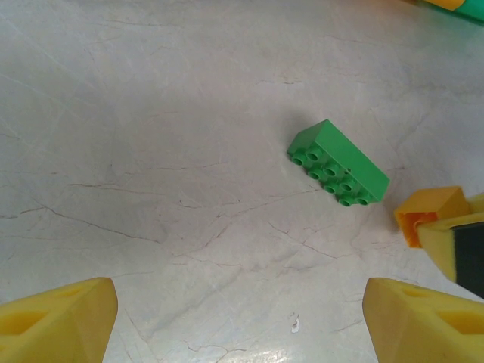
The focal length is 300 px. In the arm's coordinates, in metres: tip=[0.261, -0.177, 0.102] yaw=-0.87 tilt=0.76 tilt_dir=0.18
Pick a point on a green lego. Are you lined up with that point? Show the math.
Green lego: pixel (330, 158)
Going straight down, the gripper lands at: (175, 270)
Error right in the picture ≈ 0.086 m
Error up in the picture ≈ 0.066 m
Picture right, in the arm's axes = (cos(yaw), sin(yaw)) = (cos(-0.87), sin(-0.87)) = (0.645, -0.764)
Picture up, in the arm's axes = (-sin(yaw), cos(yaw)) = (0.764, 0.645)
Move = error right * picture right + error up * picture up = 0.086 * (0.645, -0.764) + 0.066 * (0.764, 0.645) = (0.106, -0.023) m
New position = tip + move = (0.261, -0.177) + (0.106, -0.023) = (0.367, -0.200) m
Length of the move = sqrt(0.106^2 + (-0.023)^2) = 0.108 m
Lined up (within 0.02 m)? 0.108 >= 0.02, so no
